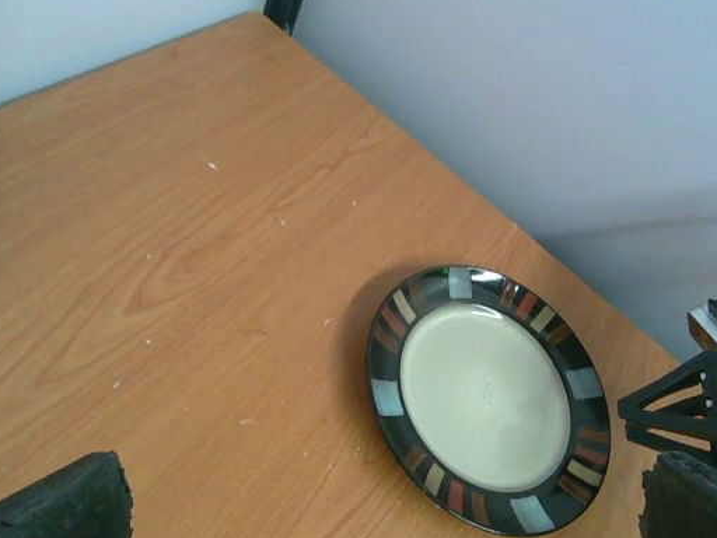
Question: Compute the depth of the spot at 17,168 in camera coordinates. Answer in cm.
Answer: 40.8 cm.

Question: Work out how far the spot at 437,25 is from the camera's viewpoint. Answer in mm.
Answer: 575 mm.

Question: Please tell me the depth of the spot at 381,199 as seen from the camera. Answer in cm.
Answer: 53.2 cm.

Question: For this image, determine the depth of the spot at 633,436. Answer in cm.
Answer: 42.5 cm.

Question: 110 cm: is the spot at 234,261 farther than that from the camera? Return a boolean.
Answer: False

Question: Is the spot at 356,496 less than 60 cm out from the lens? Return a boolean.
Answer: True

